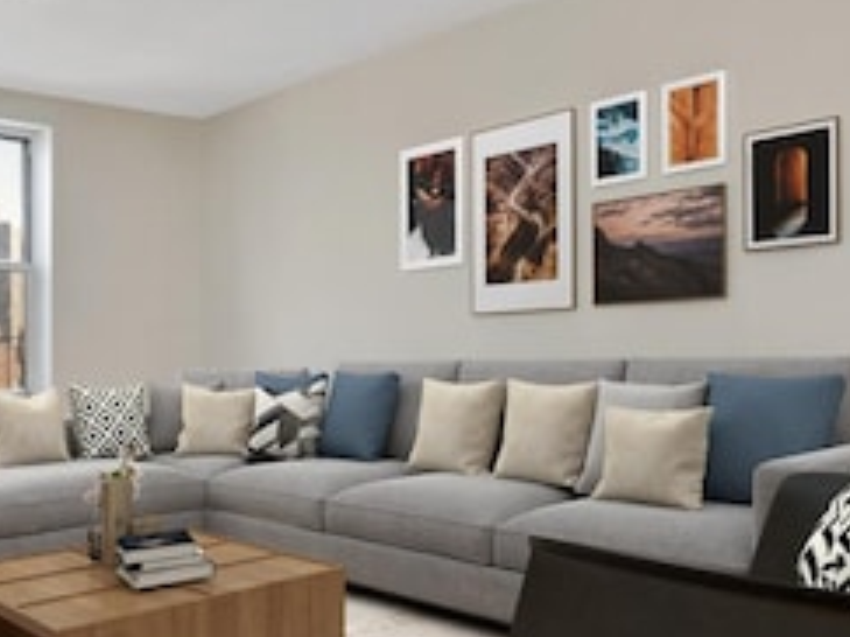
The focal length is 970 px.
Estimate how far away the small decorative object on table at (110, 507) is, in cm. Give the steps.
Edges: (123, 452), (105, 563)
Actual size ~ 31.3 cm
Apparent size = sqrt((123 - 105)**2 + (563 - 452)**2) = 112 px
Depth = focal length * actual size / apparent size = 970 * 31.3 / 112 = 271.1 cm
